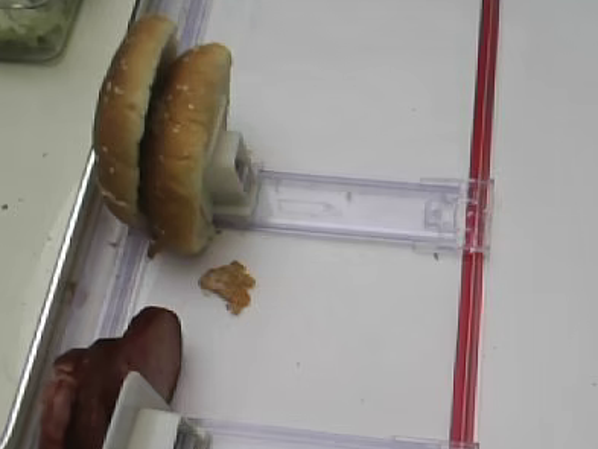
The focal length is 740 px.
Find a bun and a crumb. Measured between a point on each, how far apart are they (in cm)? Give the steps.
Bun: at (148, 49), depth ~ 28.6 cm
Crumb: at (229, 280), depth ~ 35.1 cm
Difference in the image plane ~ 8.7 cm
Depth difference = 35.1 - 28.6 = 6.5 cm
Straight-line distance = sqrt(difference in the image plane**2 + depth difference**2) = sqrt(8.7**2 + 6.5**2) = 10.9 cm
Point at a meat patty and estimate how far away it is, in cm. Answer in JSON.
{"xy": [79, 398], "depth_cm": 27.2}
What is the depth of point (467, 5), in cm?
41.5
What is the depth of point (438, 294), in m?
0.35
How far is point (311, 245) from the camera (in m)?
0.36
